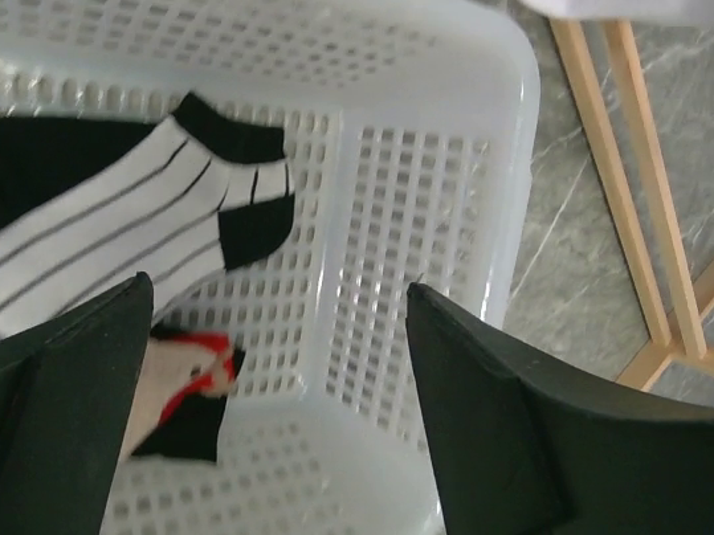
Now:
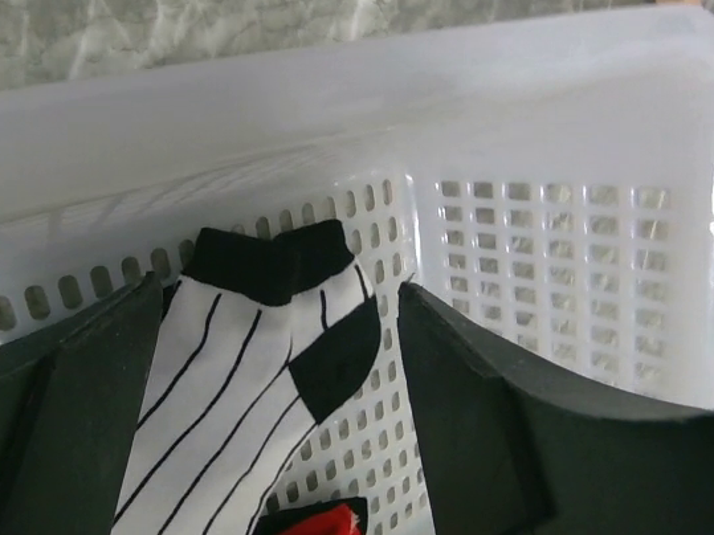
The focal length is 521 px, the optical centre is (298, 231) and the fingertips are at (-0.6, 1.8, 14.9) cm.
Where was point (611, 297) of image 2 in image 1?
[446, 219]
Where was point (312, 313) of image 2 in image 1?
[245, 183]
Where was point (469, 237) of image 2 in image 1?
[370, 172]
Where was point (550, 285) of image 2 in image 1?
[414, 209]
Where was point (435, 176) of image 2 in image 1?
[360, 124]
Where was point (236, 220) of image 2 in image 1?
[214, 94]
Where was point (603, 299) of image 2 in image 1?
[441, 220]
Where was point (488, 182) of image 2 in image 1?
[391, 130]
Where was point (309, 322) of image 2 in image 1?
[241, 188]
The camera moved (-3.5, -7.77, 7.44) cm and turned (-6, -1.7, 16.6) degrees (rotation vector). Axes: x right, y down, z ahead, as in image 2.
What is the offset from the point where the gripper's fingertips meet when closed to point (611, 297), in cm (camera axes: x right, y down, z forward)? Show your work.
Match in image 1: (446, 219)
Lens distortion: small
With the camera's turn undone = (446, 219) rotated by (6, 1.7, -16.6) degrees = (447, 119)
Disparity in y = 119 − 297 = -178 px
Pixels from centre = 119 − 231 = -112 px
Depth = (focal length × move down − pixels from centre × move ahead) / disparity = (521 × (-7.77) − (-112) × 7.44) / (-178) = (-4048.17 − (-833.28)) / (-178) = -3214.89 / (-178) = 18.1 cm
Right of the camera = (x − centre x) × depth / focal length = (611 − 298) × 18.1 / 521 = 10.9 cm
Down from the camera = (y − centre y) × depth / focal length = (297 − 231) × 18.1 / 521 = 2.3 cm
Offset = (right, down, depth) − fingertips = (10.9, 2.3, 18.1) − (-0.6, 1.8, 14.9) = (11.5, 0.5, 3.2) cm
If I closed now, would that point be between the fingertips? no
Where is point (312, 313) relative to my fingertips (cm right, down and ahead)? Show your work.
Match in image 1: (245, 183)
Lens distortion: small
With the camera's turn undone = (245, 183) rotated by (6, 1.7, -16.6) degrees = (240, 143)
Disparity in y = 143 − 313 = -170 px
Pixels from centre = 143 − 231 = -88 px
Depth = (focal length × move down − pixels from centre × move ahead) / disparity = (521 × (-7.77) − (-88) × 7.44) / (-170) = (-4048.17 − (-654.72)) / (-170) = -3393.45 / (-170) = 20.0 cm
Right of the camera = (x − centre x) × depth / focal length = (312 − 298) × 20.0 / 521 = 0.5 cm
Down from the camera = (y − centre y) × depth / focal length = (313 − 231) × 20.0 / 521 = 3.1 cm
Offset = (right, down, depth) − fingertips = (0.5, 3.1, 20.0) − (-0.6, 1.8, 14.9) = (1.1, 1.3, 5.1) cm
If I closed now, would that point be between the fingertips? no
